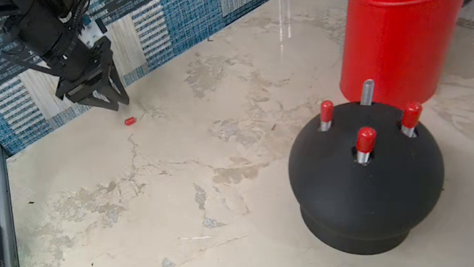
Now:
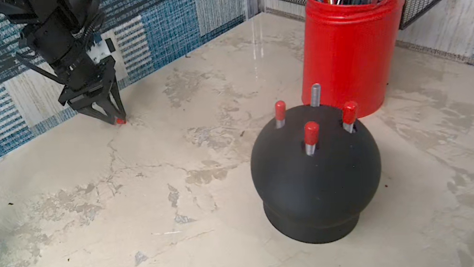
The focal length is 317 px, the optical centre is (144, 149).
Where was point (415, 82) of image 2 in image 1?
[473, 66]
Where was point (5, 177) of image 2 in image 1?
[25, 174]
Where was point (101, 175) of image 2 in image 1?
[122, 173]
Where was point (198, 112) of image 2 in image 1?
[223, 103]
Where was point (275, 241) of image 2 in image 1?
[314, 251]
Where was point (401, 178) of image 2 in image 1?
[460, 180]
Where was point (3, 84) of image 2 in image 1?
[18, 76]
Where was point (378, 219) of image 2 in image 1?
[434, 228]
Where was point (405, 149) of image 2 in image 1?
[463, 146]
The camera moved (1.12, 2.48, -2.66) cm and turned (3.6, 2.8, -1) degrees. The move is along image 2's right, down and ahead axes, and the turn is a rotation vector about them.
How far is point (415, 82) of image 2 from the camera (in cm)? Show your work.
Match in image 1: (473, 66)
Lens distortion: small, but non-square pixels can throw off triangulation
Depth: about 46.4 cm
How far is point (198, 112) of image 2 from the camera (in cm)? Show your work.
Match in image 1: (223, 103)
Lens distortion: small
With the camera's turn undone = (223, 103) rotated by (-3.6, -2.8, 1) degrees = (207, 125)
Disparity in y = 125 - 112 = 13 px
Pixels from centre = 125 - 149 = -24 px
Depth = (focal length * move down - pixels from centre * move ahead) / disparity = (317 * 2.48 - (-24) * (-2.66)) / 13 = (786.16 - 63.84) / 13 = 722.32 / 13 = 55.6 cm
